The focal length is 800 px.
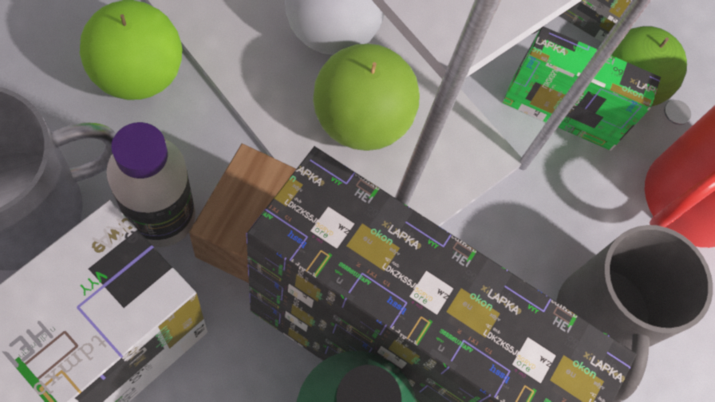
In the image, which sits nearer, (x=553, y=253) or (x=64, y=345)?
(x=64, y=345)

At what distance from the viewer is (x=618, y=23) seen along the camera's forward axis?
434 mm

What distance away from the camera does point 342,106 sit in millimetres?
534

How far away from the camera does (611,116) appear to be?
580mm

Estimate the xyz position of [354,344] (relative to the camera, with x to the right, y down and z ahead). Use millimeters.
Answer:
(-2, 80, 449)

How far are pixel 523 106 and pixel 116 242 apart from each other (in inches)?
12.80

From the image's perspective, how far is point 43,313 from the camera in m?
0.429

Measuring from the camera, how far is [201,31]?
2.003ft

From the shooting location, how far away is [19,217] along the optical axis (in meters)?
0.470

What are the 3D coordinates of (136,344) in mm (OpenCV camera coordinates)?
(-118, 77, 429)

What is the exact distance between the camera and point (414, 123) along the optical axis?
1.972 feet

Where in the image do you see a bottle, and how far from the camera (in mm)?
(151, 183), 470 mm

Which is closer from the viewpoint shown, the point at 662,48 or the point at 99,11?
the point at 99,11

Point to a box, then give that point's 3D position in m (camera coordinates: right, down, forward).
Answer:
(416, 297), at (0.029, 0.047, 0.393)

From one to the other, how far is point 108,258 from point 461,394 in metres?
0.205

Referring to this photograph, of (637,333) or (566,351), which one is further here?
(637,333)

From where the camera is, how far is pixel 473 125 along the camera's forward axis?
0.606 metres

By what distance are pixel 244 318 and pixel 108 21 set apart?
0.220 m

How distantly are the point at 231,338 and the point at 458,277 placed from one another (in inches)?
7.74

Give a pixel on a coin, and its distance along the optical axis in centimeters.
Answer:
(677, 112), 63.7 centimeters
